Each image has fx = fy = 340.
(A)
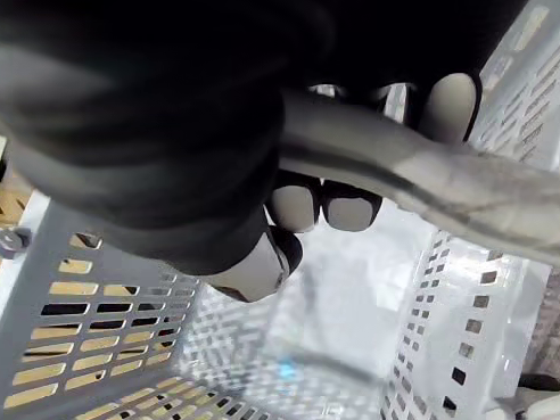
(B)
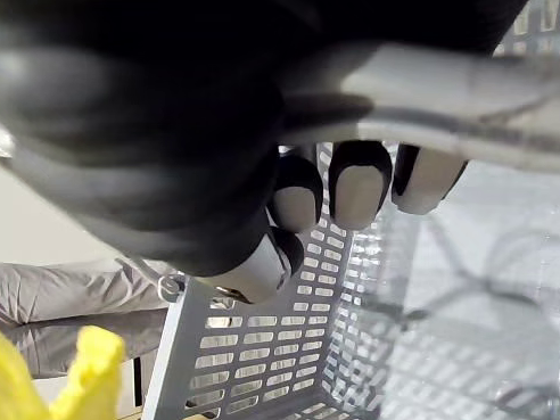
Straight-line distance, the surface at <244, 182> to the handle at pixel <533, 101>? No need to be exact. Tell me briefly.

~0.05 m

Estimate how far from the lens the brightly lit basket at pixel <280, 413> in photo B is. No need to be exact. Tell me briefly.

Depth: 0.28 m.

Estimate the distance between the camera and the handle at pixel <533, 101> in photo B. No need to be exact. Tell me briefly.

Somewhere near 0.05 m.

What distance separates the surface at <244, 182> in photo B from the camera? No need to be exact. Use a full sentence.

The surface at <244, 182> in photo B sits about 0.06 m away.

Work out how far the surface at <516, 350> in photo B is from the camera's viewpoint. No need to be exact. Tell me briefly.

The depth is 0.25 m.

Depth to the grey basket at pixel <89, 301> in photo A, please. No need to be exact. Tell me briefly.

Looks like 0.25 m.

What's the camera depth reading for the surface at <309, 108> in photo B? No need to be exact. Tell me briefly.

Roughly 0.07 m from the viewpoint.

